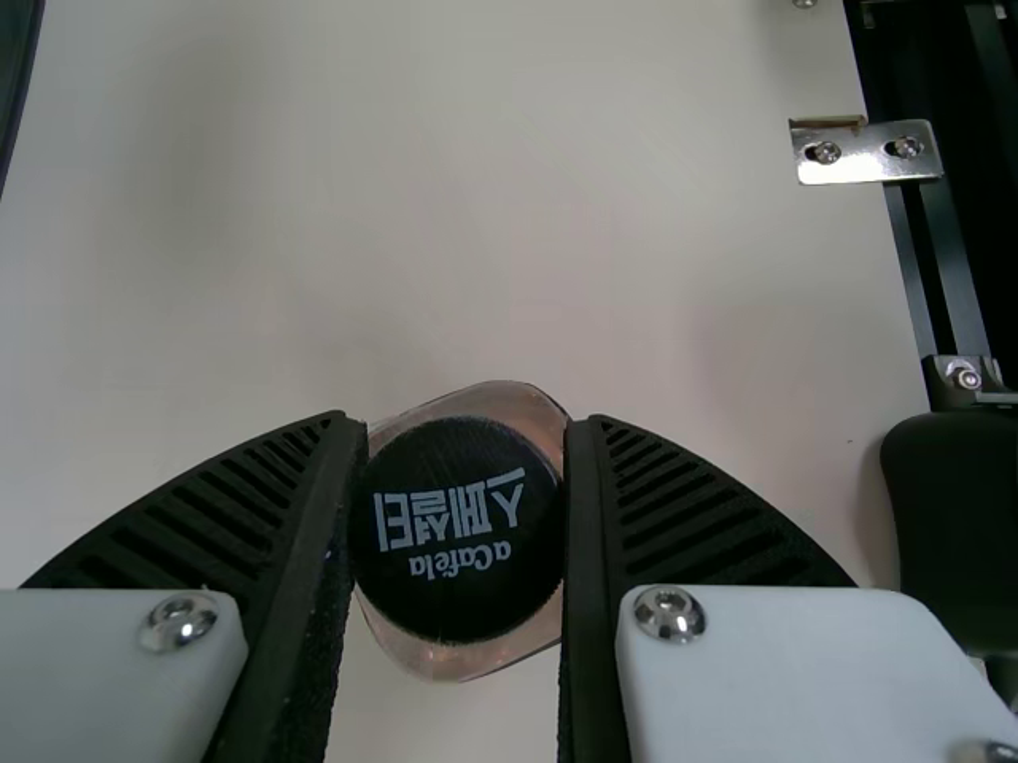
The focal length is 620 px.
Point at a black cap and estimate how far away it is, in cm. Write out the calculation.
Location: (457, 517)
Opposite edges: (456, 418), (456, 642)
Apparent span = 642 - 418 = 224 px
True span ≈ 3.9 cm
Distance = focal length · true span / apparent span = 620 · 3.9 / 224 = 10.8 cm
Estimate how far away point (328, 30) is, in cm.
34.8
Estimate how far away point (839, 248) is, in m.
0.295
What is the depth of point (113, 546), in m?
0.083
